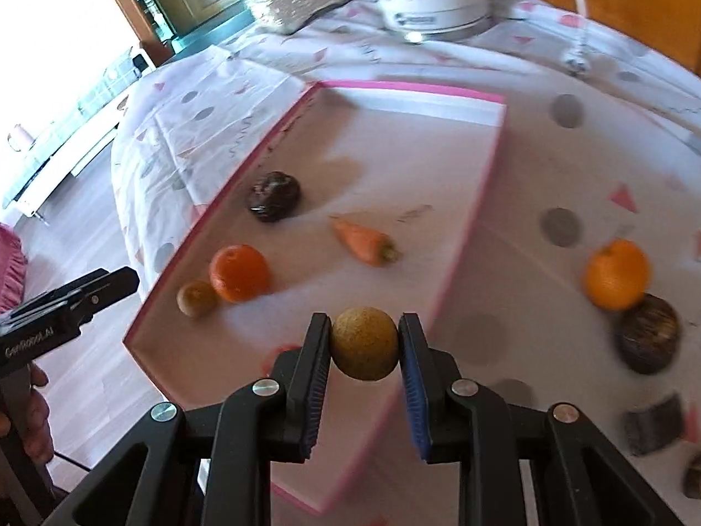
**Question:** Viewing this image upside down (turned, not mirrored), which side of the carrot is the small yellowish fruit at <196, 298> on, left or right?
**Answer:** right

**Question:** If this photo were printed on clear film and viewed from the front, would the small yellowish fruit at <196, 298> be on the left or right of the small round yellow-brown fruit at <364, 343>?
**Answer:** left

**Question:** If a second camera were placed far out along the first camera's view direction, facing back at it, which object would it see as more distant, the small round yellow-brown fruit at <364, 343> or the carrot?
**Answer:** the small round yellow-brown fruit

